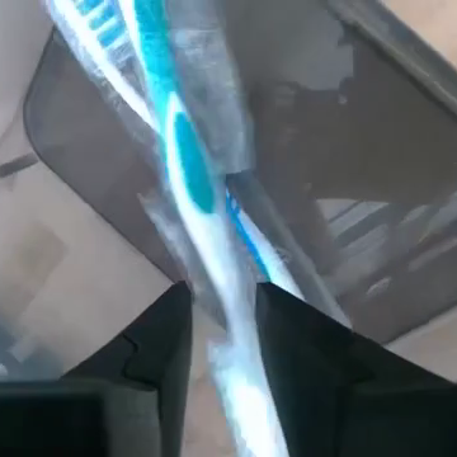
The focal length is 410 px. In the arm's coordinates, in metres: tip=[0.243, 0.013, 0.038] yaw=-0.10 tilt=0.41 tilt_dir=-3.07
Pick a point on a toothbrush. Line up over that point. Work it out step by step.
Toothbrush: pixel (102, 48)
Going straight down, the gripper lands at: (273, 229)
Offset right in the image ~ -0.054 m
Offset up in the image ~ 0.063 m
Image right, in the arm's axes = (cos(yaw), sin(yaw)) = (cos(-0.10), sin(-0.10)) = (0.995, -0.100)
Image up, in the arm's axes = (-sin(yaw), cos(yaw)) = (0.100, 0.995)
Move = offset right * image right + offset up * image up = -0.054 * (0.995, -0.100) + 0.063 * (0.100, 0.995) = (-0.047, 0.068) m
New position = tip + move = (0.243, 0.013) + (-0.047, 0.068) = (0.196, 0.081) m
Distance to move = sqrt((-0.047)**2 + 0.068**2) = 0.083 m
Already lined up (within 0.02 m)? 0.083 >= 0.02, so no
